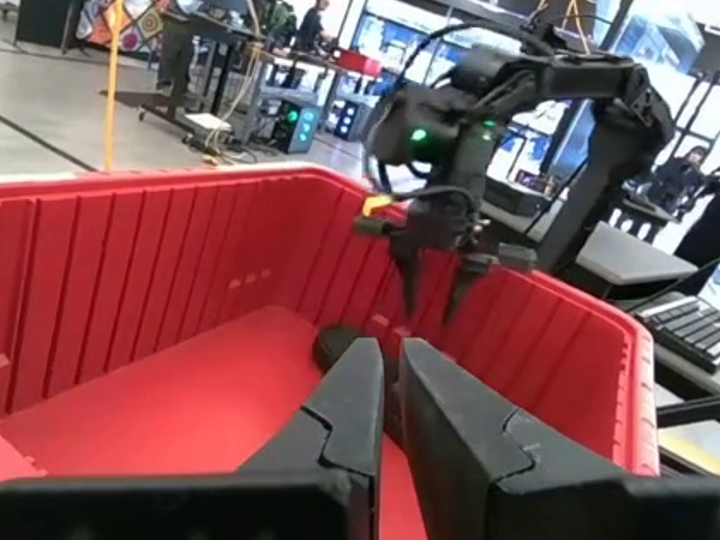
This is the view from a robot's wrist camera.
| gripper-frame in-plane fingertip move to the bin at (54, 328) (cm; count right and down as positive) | [-23, 14] |
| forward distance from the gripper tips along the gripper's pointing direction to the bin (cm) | 28 |
